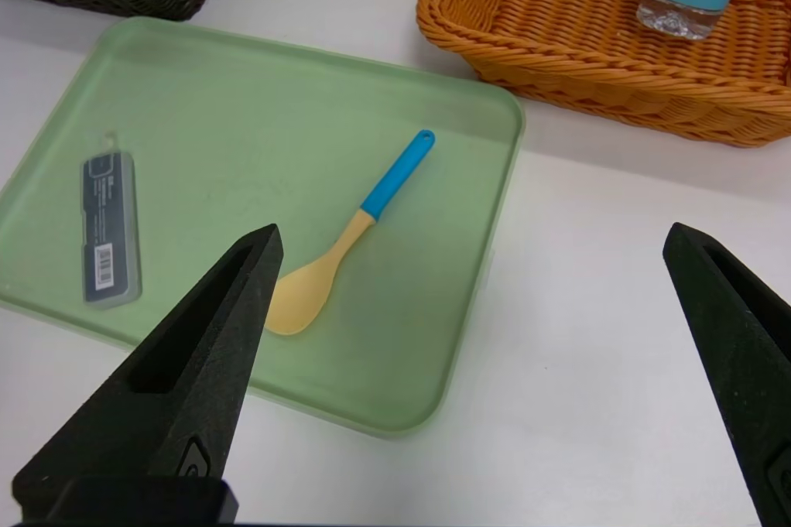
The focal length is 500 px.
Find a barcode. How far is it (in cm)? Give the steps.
Pixel: (104, 267)
Edges: (103, 244), (104, 289)
Apparent span = √((104 - 103)² + (289 - 244)²) = 45 px
True span ≈ 3.3 cm
Depth = focal length × true span / apparent span = 500 × 3.3 / 45 = 36.7 cm
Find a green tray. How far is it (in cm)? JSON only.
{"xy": [238, 112], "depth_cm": 41.4}
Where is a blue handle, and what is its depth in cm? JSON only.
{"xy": [398, 177], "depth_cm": 36.1}
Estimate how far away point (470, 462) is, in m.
0.309
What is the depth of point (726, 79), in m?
0.284
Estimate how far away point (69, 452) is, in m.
0.062
